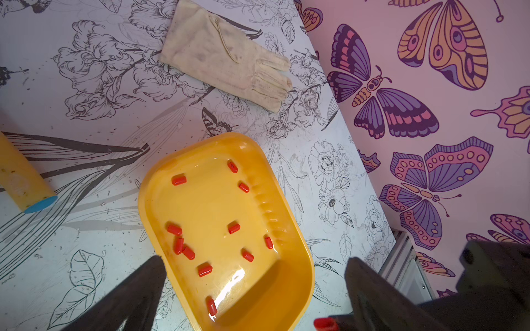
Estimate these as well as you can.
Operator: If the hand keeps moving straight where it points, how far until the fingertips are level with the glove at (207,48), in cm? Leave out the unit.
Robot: 31.6
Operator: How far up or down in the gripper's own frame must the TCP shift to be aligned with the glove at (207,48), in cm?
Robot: up: 10.8
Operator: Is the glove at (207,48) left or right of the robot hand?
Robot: left
